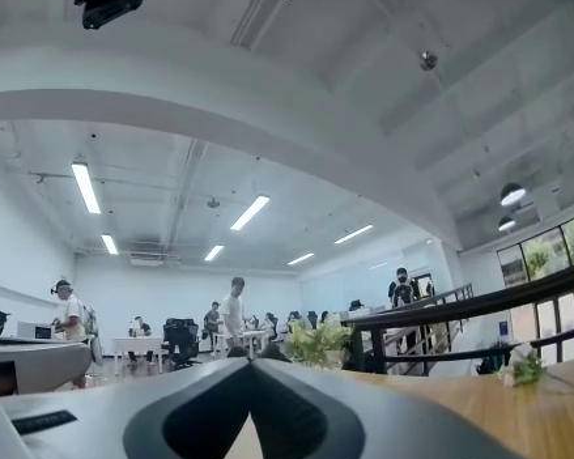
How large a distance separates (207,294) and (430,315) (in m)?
5.671

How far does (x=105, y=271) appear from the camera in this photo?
3963 millimetres

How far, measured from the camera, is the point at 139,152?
2199 millimetres

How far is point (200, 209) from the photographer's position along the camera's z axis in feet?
13.231

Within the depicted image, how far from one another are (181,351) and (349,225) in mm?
5452

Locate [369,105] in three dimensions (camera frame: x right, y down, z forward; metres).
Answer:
(1.200, -1.759, 2.607)

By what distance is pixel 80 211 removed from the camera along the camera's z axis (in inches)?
103.61

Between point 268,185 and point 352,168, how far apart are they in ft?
7.661

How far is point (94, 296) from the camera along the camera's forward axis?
355.7 cm

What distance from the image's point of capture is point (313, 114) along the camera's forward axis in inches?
65.14

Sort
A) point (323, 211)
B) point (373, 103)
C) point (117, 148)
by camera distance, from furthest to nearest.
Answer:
point (323, 211) > point (373, 103) > point (117, 148)

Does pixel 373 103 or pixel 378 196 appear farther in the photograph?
pixel 373 103

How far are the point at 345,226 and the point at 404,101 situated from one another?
3893mm

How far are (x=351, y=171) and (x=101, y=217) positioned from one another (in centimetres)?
458.2

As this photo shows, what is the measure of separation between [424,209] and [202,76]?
129.66 inches

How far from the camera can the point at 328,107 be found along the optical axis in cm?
196.9

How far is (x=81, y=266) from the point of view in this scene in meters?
3.610

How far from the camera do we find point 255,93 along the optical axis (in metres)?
1.269

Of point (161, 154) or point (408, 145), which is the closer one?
point (161, 154)

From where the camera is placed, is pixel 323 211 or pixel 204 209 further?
pixel 323 211

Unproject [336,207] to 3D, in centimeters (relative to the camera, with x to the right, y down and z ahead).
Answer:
(125.4, -56.8, 506.5)

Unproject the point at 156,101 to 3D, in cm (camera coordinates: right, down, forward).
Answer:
(-61.2, -66.7, 78.0)

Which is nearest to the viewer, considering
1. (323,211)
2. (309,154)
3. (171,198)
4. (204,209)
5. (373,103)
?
(309,154)
